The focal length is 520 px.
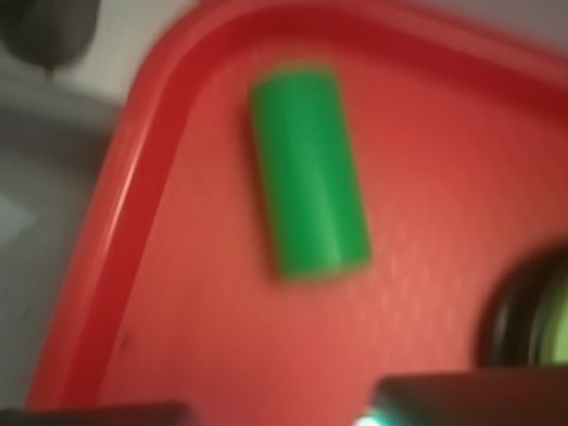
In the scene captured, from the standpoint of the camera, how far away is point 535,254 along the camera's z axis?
6.77 inches

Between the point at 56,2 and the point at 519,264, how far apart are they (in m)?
0.17

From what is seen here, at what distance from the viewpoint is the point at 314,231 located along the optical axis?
152mm

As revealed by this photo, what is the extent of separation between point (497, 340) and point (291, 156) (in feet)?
0.29

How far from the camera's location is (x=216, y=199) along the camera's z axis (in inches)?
6.65

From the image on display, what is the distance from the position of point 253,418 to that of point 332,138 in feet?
0.30

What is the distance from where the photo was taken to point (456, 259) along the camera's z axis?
6.72 inches

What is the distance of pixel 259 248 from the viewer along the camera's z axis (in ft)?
0.55

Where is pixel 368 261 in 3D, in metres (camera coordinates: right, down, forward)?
(0.027, 0.015, 0.169)

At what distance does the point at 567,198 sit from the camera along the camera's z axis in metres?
0.18

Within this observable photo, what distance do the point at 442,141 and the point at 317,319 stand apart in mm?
73

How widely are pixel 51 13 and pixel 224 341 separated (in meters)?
0.11

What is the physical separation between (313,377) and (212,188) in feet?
0.23

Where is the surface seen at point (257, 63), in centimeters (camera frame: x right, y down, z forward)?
(-0.9, -4.9, 17.5)

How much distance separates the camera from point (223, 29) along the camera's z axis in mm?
163

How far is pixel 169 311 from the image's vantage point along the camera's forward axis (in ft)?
0.53

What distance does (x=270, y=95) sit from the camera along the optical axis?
16.0 cm

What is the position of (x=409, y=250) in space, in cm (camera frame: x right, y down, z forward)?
(4.1, 1.2, 17.0)
